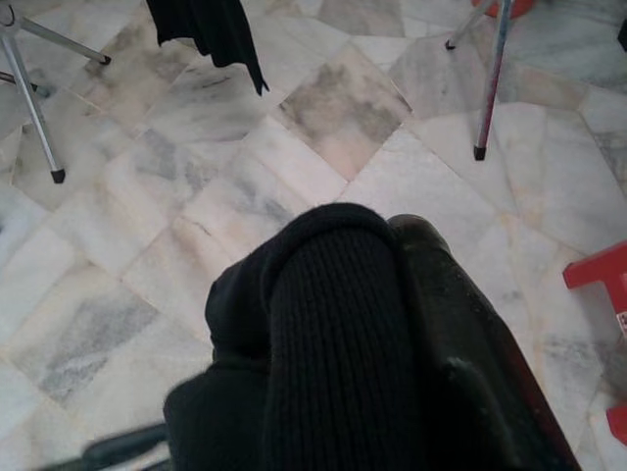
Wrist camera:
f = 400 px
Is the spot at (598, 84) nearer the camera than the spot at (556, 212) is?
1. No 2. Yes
1. No
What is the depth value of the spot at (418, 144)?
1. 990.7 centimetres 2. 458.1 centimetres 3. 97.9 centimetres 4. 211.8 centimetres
3. 97.9 centimetres
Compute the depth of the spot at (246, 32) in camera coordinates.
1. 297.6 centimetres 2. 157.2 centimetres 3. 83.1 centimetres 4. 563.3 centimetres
3. 83.1 centimetres
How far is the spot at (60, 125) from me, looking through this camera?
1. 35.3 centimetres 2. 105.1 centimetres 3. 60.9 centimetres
2. 105.1 centimetres
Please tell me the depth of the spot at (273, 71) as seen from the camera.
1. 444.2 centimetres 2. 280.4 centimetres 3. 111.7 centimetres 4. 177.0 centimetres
3. 111.7 centimetres
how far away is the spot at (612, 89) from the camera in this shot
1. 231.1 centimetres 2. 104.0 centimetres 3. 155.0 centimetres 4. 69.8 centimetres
2. 104.0 centimetres
